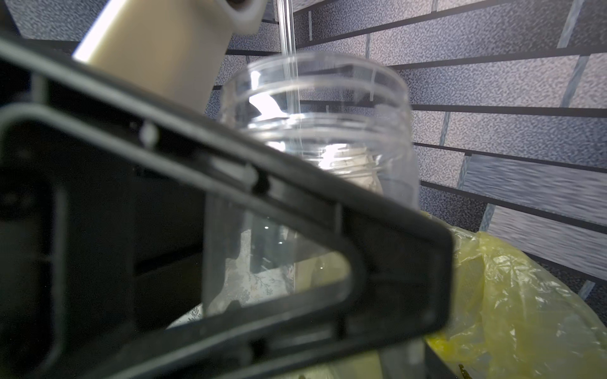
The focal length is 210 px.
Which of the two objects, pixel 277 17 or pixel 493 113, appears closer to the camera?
pixel 493 113

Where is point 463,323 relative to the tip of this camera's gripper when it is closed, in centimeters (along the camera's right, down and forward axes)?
(19.6, 10.4, 17.1)

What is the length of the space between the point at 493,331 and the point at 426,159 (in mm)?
400

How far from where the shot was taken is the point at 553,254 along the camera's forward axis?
43.3 cm

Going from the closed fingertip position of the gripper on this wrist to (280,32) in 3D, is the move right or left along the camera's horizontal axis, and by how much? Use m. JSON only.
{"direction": "left", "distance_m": 0.087}

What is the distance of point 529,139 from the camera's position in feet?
1.336

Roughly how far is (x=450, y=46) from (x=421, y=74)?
0.069 meters

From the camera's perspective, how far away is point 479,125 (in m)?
0.453

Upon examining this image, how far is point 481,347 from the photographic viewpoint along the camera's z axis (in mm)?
245

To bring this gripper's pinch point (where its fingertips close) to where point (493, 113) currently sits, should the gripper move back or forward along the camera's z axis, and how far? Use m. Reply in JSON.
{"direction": "forward", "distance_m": 0.336}

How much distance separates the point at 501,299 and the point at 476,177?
13.36 inches

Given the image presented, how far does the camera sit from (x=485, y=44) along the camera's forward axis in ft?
1.341

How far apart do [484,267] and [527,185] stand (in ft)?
1.030

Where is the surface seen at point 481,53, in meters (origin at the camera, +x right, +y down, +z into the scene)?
(0.345, -0.253, 0.416)

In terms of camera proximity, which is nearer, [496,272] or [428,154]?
[496,272]

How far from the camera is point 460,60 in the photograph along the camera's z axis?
0.442 m

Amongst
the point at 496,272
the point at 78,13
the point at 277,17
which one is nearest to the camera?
the point at 496,272

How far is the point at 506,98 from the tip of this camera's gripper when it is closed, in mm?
547

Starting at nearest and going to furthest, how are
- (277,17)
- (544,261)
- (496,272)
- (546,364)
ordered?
1. (546,364)
2. (496,272)
3. (544,261)
4. (277,17)

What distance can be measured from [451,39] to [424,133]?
185mm

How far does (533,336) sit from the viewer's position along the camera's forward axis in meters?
0.203

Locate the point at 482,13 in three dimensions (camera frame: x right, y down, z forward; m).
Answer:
(0.332, -0.313, 0.399)

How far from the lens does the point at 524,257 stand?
22.8cm

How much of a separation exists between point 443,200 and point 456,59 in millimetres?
302

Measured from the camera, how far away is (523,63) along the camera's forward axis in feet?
1.256

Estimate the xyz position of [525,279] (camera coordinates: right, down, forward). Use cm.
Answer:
(22.9, 8.6, 22.1)
